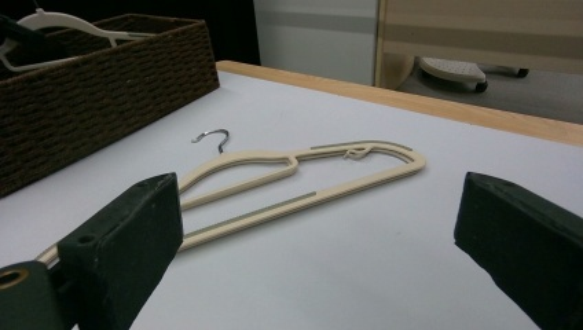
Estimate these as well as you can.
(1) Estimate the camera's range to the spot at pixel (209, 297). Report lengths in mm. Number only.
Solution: 237
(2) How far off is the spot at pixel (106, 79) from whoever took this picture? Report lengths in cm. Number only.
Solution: 41.2
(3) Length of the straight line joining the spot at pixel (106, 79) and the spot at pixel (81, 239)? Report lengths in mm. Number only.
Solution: 433
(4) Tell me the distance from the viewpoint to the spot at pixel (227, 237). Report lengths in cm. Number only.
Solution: 28.4
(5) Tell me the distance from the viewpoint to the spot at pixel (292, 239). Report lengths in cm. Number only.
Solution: 27.5
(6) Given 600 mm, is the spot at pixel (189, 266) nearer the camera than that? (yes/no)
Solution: Yes
